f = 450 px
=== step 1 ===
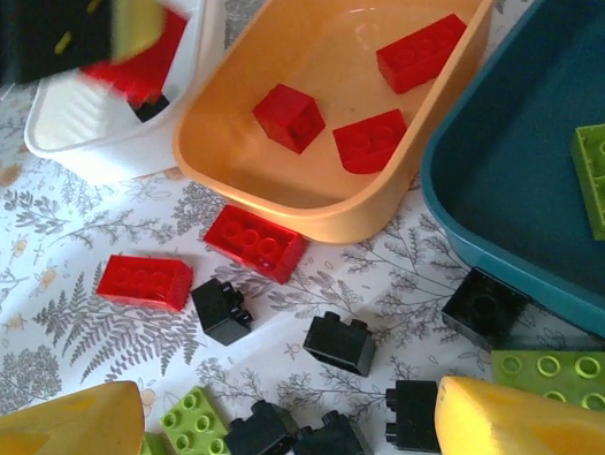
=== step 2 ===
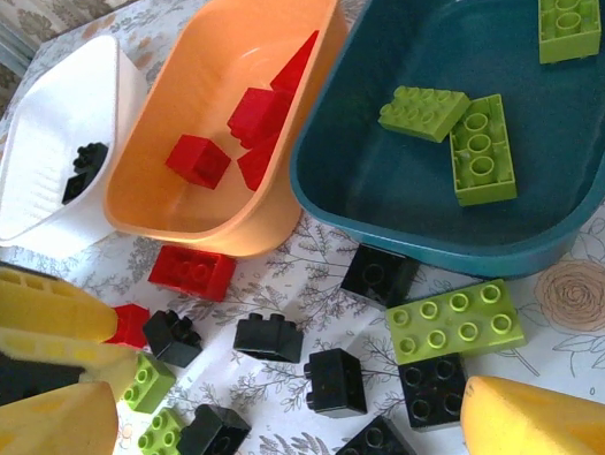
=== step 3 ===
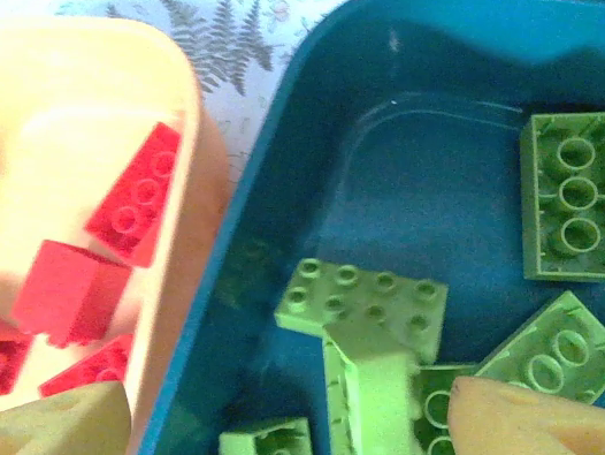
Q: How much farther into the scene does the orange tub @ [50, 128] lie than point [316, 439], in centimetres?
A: 6 centimeters
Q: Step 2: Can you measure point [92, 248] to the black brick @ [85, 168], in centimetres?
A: 9 centimeters
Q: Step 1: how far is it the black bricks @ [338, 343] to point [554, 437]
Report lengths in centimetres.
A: 17 centimeters
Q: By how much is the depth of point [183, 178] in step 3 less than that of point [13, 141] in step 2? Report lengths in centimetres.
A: 32 centimeters
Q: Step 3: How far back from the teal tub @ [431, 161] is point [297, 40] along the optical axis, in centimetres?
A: 3 centimeters
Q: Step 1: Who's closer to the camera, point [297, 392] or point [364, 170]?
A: point [297, 392]
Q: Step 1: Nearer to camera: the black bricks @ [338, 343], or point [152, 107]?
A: the black bricks @ [338, 343]
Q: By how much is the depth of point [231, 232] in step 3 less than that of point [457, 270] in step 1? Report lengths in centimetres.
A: 12 centimeters
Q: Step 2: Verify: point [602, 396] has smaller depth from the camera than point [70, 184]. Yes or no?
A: yes
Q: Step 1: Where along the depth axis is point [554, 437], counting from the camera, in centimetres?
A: 7 centimeters
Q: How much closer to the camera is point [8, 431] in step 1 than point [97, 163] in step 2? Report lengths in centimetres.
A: 40 centimeters
